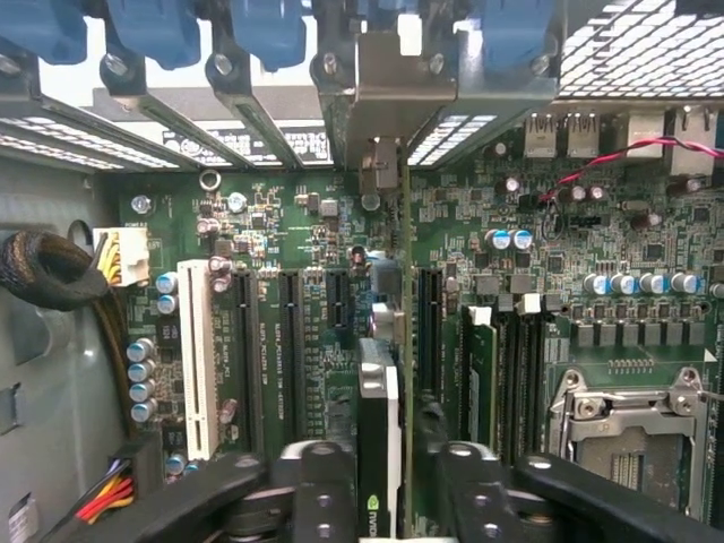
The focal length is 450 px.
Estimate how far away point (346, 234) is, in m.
0.197
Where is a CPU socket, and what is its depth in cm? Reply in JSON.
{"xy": [634, 424], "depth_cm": 20.3}
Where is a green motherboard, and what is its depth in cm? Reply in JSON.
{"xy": [295, 226], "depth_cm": 19.6}
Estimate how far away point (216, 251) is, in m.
0.194
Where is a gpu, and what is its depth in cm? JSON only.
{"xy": [381, 420], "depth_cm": 13.2}
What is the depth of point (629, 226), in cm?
20.0
